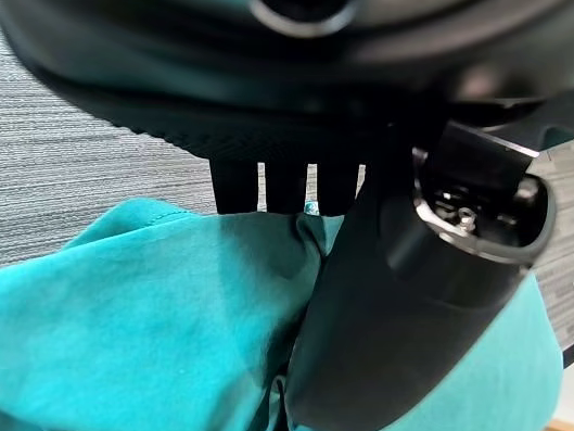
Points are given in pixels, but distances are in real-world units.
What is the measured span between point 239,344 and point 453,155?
7.2 cm

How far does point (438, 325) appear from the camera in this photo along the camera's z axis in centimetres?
6.5

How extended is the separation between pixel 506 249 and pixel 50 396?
11.9 cm

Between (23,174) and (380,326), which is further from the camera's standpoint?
(23,174)

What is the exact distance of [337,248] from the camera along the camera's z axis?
0.079 metres

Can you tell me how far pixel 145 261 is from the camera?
0.094 meters

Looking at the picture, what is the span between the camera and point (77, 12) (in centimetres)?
4.5

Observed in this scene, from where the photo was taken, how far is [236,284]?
3.73 inches

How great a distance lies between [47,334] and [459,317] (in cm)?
10.7

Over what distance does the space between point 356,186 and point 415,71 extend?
5.9 centimetres

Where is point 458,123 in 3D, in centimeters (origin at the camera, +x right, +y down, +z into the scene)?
(3.1, -1.7, 5.7)

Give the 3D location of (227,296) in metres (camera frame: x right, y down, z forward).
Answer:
(-0.016, 0.023, 0.094)

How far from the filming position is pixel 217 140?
72 mm

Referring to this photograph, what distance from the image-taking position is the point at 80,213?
0.563 m

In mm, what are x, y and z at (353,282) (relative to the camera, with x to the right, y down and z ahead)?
(15, 15, 72)

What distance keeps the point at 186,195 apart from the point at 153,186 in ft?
0.179

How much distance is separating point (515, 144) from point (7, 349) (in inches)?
5.28

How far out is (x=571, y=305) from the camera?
86.6cm

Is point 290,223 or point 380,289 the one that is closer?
point 380,289

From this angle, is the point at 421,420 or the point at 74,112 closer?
the point at 421,420

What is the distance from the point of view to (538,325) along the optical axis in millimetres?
110

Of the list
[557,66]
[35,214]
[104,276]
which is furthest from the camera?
[35,214]

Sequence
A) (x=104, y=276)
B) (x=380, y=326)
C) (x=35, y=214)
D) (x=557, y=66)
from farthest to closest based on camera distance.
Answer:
(x=35, y=214) → (x=104, y=276) → (x=380, y=326) → (x=557, y=66)
